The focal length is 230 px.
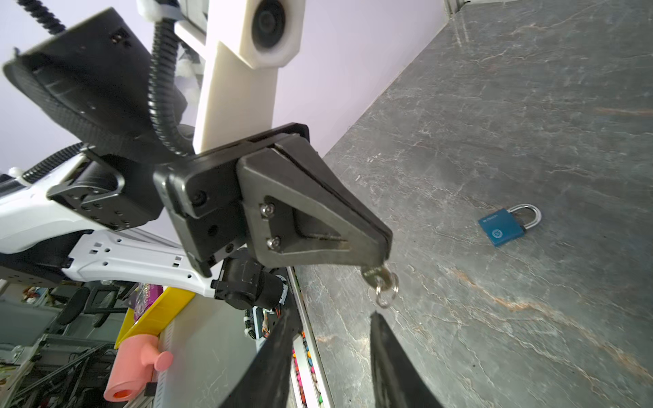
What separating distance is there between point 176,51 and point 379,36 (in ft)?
2.047

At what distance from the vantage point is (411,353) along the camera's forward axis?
0.975 feet

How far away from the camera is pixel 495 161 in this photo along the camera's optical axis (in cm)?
34.7

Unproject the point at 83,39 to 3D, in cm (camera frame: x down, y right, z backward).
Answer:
(-7.5, -12.7, -11.8)

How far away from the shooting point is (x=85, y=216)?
0.644 ft

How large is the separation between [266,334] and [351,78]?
614 mm

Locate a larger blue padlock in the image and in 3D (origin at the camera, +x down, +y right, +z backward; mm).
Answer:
[503,228], at (37, 217, -287)

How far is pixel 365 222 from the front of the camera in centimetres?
10.7

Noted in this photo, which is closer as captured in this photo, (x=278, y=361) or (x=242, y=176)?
(x=278, y=361)

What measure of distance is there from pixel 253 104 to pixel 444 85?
49.3 cm

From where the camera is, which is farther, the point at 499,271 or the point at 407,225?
the point at 407,225

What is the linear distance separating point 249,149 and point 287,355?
92 mm

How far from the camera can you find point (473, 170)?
0.362 meters

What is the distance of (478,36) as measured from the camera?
496 millimetres

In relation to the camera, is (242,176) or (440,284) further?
(440,284)

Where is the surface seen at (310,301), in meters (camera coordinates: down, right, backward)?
(0.187, -0.039, -0.437)

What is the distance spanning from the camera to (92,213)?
0.191 meters

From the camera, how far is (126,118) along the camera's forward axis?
141mm

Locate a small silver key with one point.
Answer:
(378, 277)
